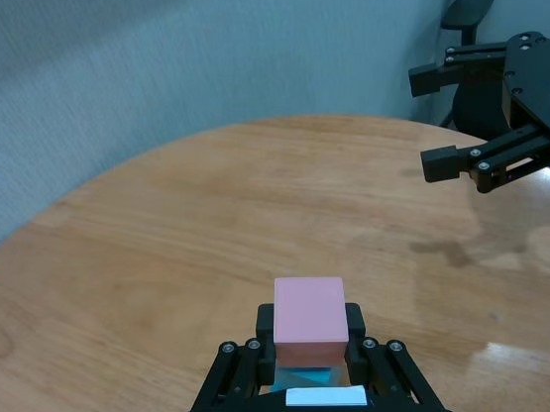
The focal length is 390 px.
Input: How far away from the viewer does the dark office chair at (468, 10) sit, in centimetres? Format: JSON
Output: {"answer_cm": 95.5}
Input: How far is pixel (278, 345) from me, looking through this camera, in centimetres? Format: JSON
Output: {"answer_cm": 15.5}
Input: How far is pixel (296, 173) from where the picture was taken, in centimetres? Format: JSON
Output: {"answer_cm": 37.9}
